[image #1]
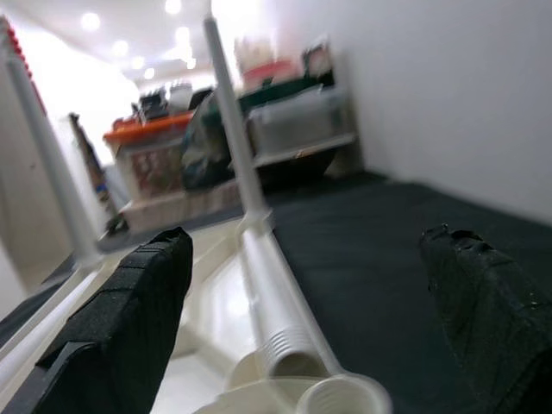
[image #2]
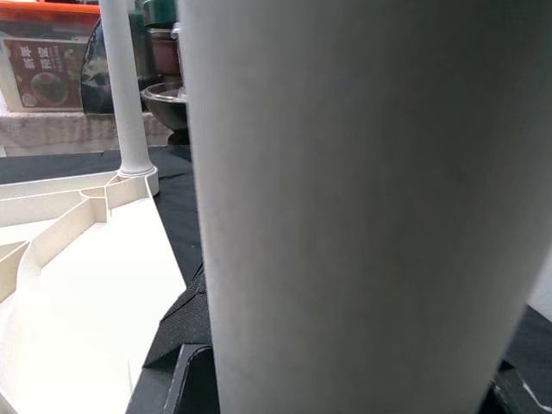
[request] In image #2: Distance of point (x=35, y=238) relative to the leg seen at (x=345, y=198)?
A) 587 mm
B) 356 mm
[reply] B
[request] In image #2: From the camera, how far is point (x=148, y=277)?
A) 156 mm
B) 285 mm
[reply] B
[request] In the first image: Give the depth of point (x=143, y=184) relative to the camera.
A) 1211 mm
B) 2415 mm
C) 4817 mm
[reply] A
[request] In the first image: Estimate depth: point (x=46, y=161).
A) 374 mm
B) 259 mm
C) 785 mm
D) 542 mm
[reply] D
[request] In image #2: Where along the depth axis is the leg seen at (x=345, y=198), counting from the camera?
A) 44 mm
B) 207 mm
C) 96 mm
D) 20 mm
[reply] A
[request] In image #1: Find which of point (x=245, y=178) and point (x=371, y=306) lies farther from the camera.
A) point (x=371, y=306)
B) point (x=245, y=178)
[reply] B
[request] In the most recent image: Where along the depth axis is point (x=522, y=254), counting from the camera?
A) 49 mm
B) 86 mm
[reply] A
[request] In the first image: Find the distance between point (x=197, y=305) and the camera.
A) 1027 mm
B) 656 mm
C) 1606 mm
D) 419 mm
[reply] D
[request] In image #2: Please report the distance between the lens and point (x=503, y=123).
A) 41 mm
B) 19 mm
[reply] A
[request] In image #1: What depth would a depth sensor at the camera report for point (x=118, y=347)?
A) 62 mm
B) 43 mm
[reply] A
